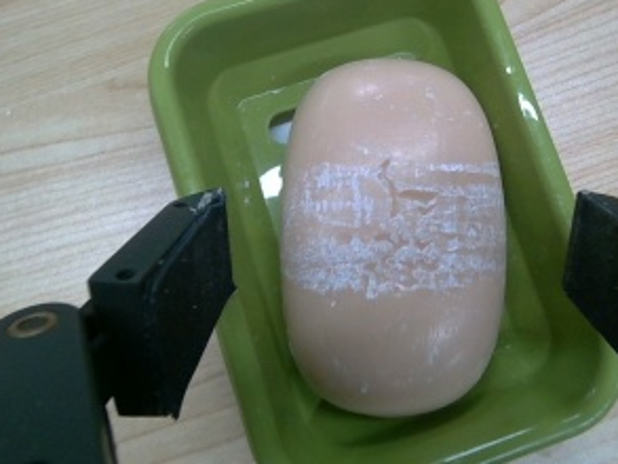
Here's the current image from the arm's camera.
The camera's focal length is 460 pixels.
1. Range to the green soap dish at pixel (245, 49)? Give it in mm. Leave out the unit.
122
2. Could you tell me whether the soap bar at pixel (393, 199) would fit into a gap 30 mm wide?
Nope.
3. In the real world, how long is the soap bar at pixel (393, 199)? Give it in mm. Leave out the unit.
86
